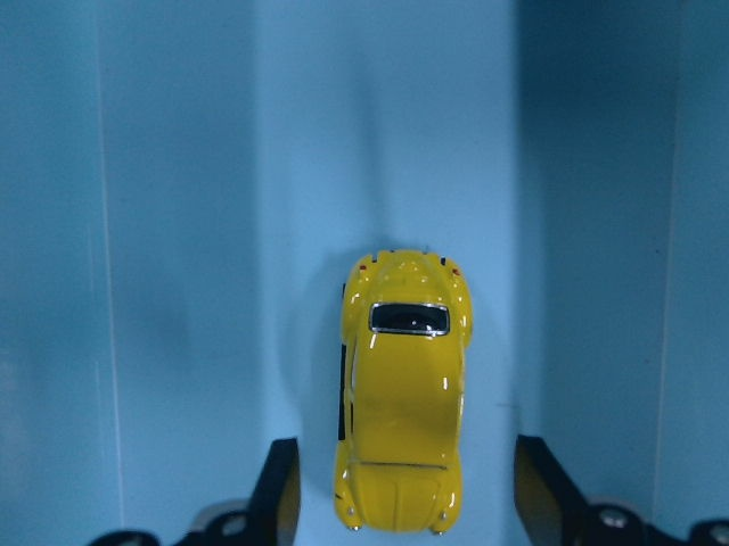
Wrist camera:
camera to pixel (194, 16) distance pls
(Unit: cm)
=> 19.3 cm.
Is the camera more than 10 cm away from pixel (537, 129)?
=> Yes.
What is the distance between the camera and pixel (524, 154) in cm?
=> 20.0 cm.
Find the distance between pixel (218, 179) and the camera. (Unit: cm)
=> 20.0 cm.
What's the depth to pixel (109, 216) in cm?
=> 19.9 cm.
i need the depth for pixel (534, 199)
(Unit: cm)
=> 20.1 cm.
